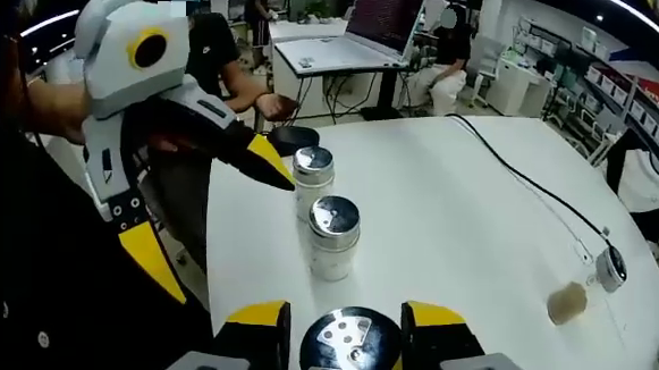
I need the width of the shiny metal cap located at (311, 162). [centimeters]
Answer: About 4.1 centimeters.
